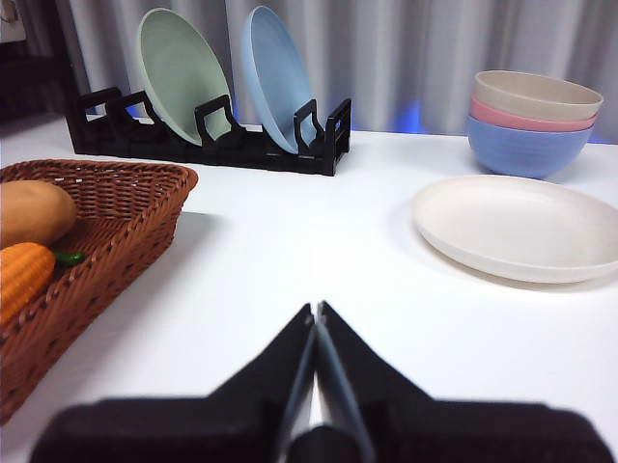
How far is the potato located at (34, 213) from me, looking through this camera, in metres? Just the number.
0.344

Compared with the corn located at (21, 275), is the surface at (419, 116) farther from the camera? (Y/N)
Y

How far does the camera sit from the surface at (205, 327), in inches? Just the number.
12.4

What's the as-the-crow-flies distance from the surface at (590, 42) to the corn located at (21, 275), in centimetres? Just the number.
78.1

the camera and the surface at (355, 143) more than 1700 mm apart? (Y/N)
N

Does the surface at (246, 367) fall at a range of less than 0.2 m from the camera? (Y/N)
Y

